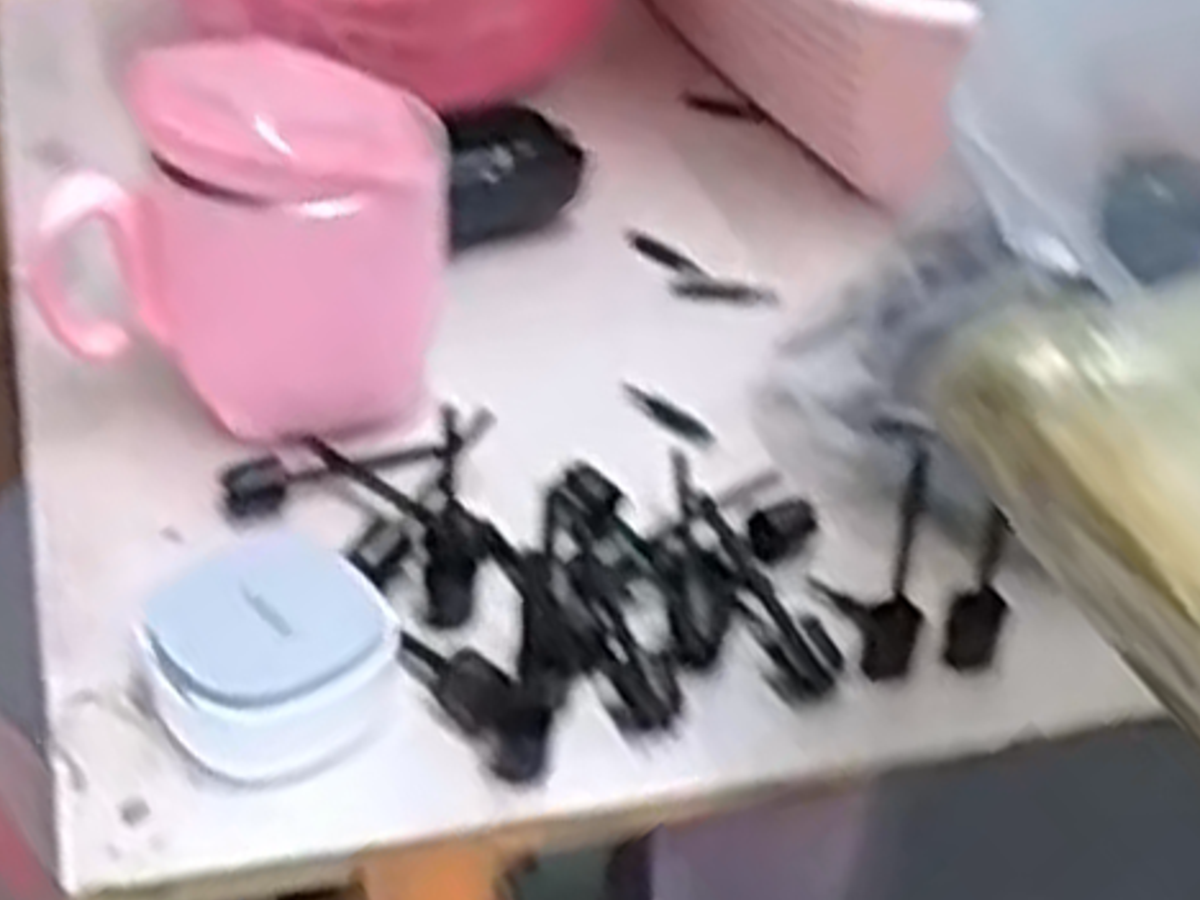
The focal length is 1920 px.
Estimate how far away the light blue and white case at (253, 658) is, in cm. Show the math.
Endpoints: (136, 638), (401, 638)
True span ≈ 6.2 cm
Span in the image = 401 − 136 = 265 px
Depth = focal length × true span / span in the image = 1920 × 6.2 / 265 = 44.9 cm
